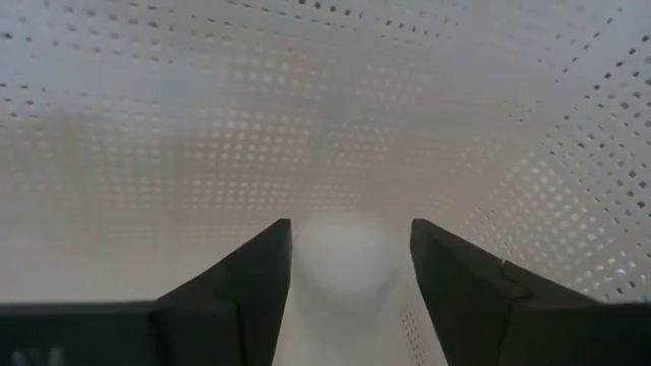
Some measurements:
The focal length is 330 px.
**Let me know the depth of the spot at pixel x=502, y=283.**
Looks like 62 millimeters.

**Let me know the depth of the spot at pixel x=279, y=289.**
Looks like 89 millimeters.

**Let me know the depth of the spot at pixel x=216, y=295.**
Looks like 62 millimeters.

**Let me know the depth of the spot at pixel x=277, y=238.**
Looks like 91 millimeters.

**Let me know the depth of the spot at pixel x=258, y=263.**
Looks like 76 millimeters.

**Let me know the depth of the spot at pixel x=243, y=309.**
Looks like 66 millimeters.

